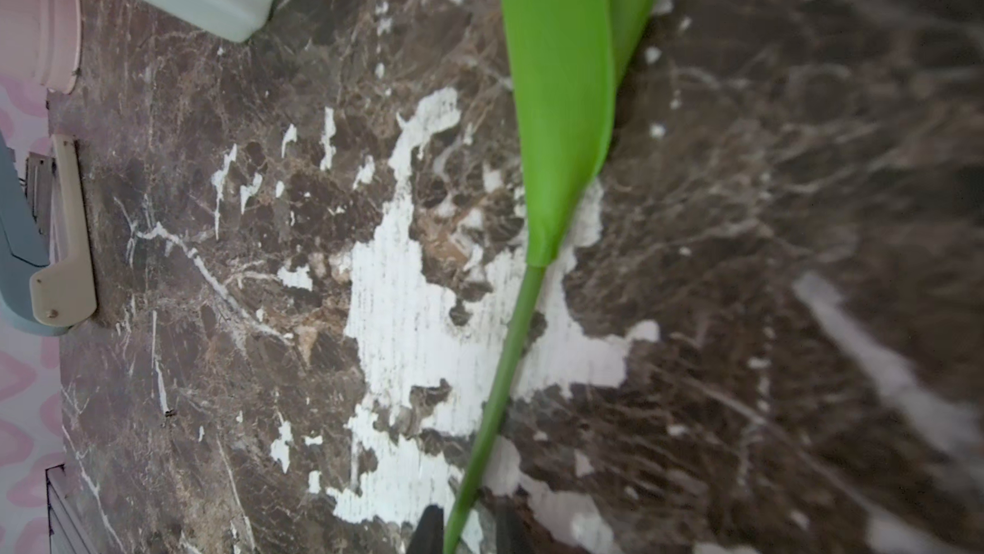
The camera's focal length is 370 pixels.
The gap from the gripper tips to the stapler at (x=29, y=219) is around 39.7 cm.
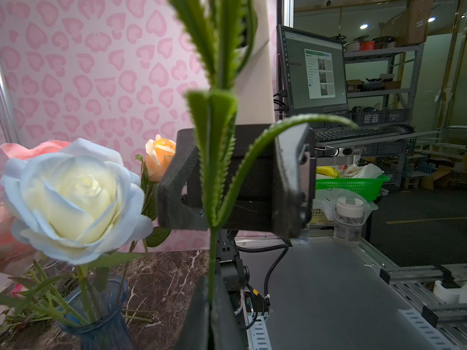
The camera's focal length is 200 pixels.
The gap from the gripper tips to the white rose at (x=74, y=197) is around 9.8 cm.
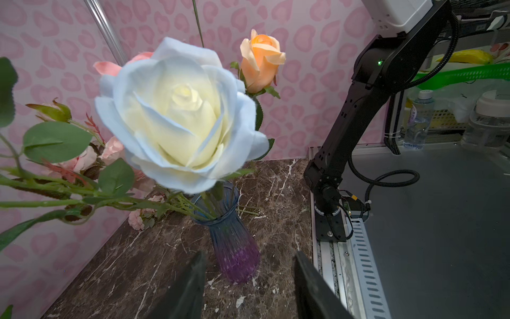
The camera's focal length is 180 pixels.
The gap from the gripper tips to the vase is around 31.4 cm.
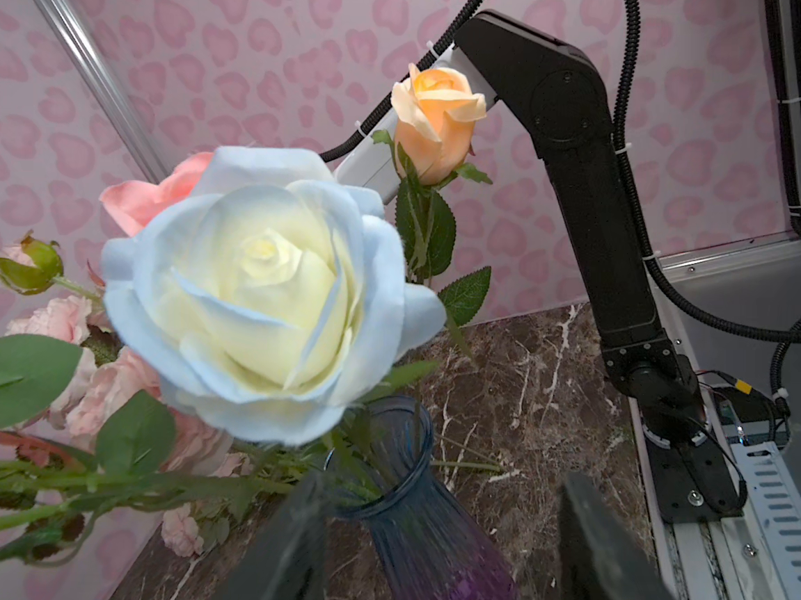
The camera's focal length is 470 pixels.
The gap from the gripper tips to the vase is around 34.1 cm.
